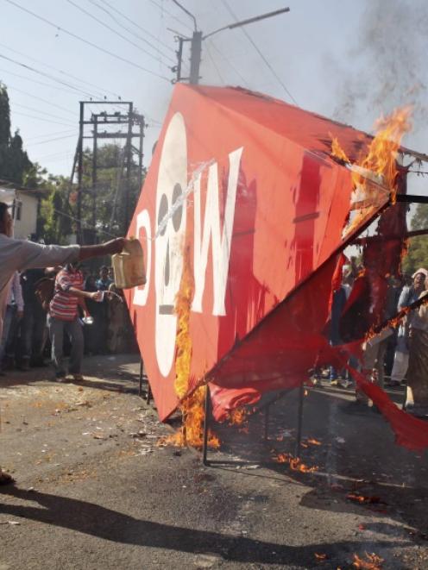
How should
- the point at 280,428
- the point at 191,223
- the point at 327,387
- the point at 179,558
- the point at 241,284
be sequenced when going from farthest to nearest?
the point at 327,387
the point at 280,428
the point at 191,223
the point at 241,284
the point at 179,558

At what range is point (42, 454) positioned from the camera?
520cm

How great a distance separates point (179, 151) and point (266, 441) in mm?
3084

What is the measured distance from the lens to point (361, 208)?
3309 millimetres

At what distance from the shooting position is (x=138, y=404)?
7.51 m

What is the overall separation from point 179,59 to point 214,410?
1856 cm

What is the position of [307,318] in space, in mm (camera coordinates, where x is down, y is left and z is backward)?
(245, -682, -4234)

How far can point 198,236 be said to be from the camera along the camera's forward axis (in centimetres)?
528

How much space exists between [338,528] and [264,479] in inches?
39.1

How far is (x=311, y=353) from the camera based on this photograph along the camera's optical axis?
14.6 feet

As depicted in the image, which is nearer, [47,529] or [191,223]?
[47,529]

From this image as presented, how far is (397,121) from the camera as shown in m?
3.65

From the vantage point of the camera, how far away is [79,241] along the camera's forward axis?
106ft

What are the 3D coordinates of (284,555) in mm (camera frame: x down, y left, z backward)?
(1594, -414, -3422)

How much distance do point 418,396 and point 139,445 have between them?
4176 mm

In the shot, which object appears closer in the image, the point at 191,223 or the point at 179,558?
the point at 179,558

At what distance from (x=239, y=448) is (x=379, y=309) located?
2134mm

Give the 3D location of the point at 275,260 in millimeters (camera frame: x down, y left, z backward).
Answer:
(-166, -424, -3996)

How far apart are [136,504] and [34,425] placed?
2520mm

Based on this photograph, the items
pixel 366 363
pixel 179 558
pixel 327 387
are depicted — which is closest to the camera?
pixel 179 558

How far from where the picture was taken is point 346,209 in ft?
11.1

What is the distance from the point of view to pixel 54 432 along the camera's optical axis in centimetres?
598

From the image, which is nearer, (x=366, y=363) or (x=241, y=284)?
(x=241, y=284)
